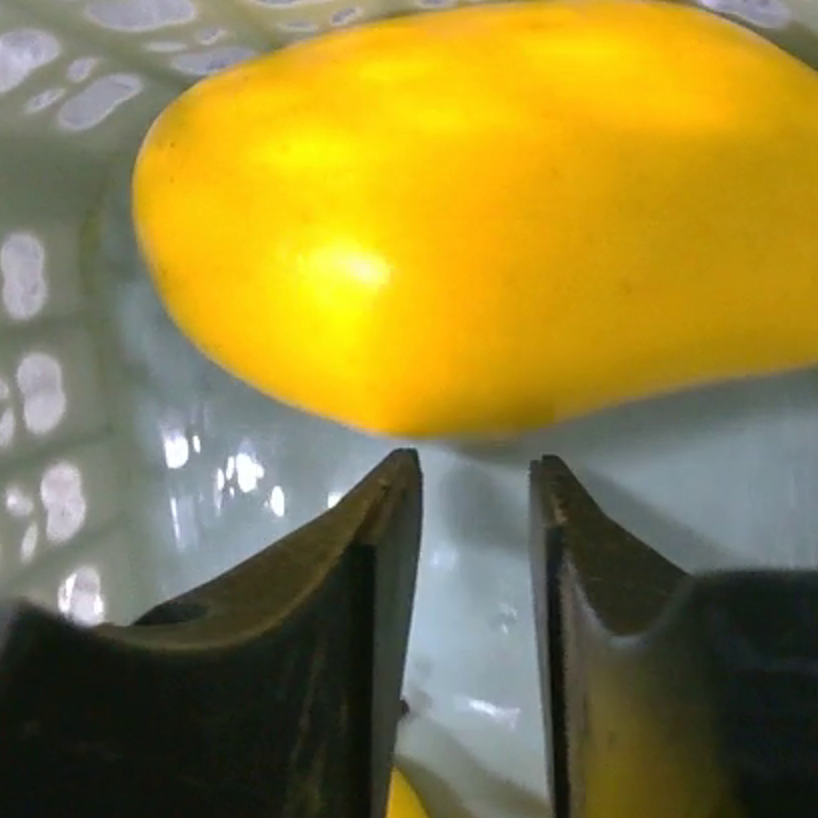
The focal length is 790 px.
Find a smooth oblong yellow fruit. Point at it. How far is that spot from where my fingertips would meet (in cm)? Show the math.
Where the fingertips would meet: at (488, 463), depth ≈ 14.9 cm
Smooth oblong yellow fruit: at (505, 219), depth ≈ 10.7 cm
Forward = object depth - fingertip depth = 10.7 - 14.9 = -4.2 cm
Right of the fingertips ≈ 0.3 cm
Down from the fingertips ≈ -3.8 cm
Total distance = √(forward² + right² + down²) = √((-4.2)² + 0.3² + (-3.8)²) = 5.7 cm
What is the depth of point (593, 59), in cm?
10.9
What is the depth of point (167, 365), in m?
0.168
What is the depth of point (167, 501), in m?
0.172
